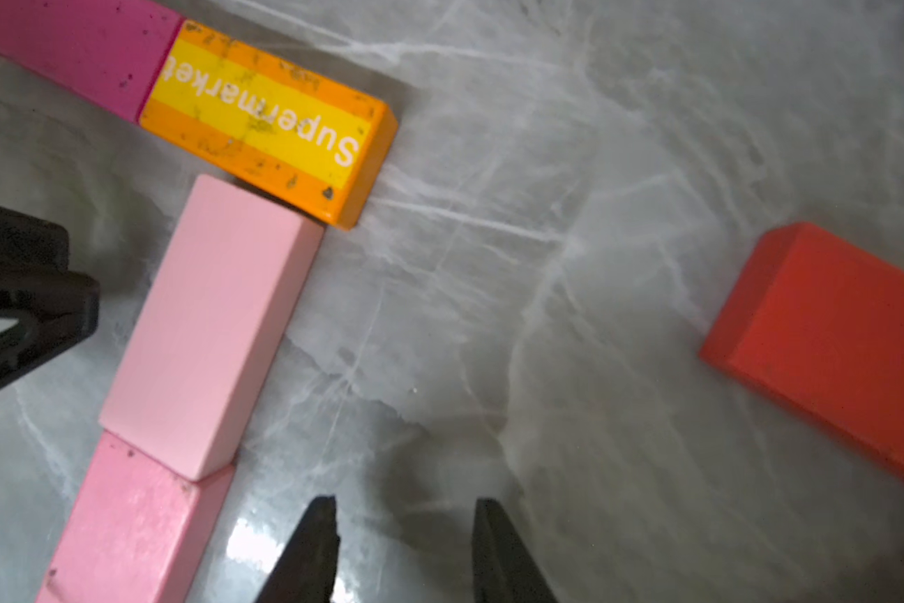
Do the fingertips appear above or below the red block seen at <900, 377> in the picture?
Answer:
Below.
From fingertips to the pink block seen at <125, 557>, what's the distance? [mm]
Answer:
Around 65 mm.
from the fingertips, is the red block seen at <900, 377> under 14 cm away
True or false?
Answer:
True.
